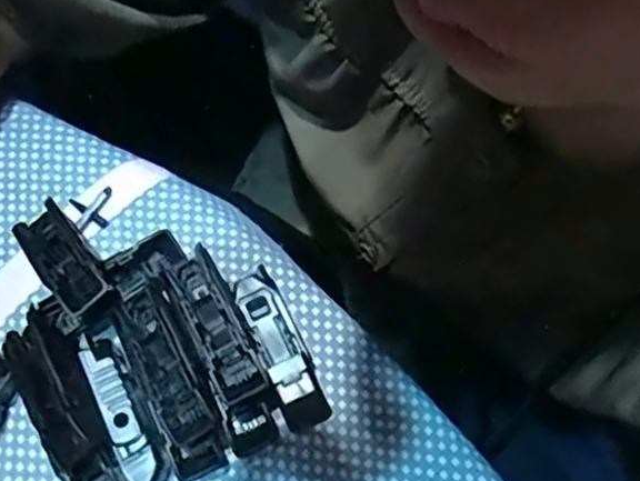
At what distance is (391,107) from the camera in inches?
11.96

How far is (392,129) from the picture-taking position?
1.026 ft

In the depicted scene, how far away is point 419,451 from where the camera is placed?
10.33 inches

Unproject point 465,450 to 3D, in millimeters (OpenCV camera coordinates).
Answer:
(58, 84, 264)

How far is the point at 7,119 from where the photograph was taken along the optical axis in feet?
1.008

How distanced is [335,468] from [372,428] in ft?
0.071

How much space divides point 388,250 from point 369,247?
0.013m

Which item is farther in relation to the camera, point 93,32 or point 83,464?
point 93,32

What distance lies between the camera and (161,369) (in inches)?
10.01

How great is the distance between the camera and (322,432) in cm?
26.4

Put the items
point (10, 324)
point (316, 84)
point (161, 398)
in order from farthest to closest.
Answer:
1. point (316, 84)
2. point (10, 324)
3. point (161, 398)

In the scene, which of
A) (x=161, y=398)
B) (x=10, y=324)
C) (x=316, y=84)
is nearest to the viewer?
(x=161, y=398)

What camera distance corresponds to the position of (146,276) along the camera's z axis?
0.887 ft

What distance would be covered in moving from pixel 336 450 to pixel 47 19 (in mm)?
219

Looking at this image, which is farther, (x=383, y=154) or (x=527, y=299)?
(x=383, y=154)

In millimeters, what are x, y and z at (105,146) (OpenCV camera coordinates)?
(-101, -44, 306)

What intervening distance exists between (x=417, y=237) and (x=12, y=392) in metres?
0.190

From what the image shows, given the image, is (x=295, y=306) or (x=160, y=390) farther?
(x=295, y=306)

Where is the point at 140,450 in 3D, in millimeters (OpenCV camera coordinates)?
(-67, 79, 244)

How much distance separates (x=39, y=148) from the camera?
30.3cm

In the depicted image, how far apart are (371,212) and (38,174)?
158 mm

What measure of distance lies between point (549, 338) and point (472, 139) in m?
0.093

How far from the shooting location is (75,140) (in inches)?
12.01
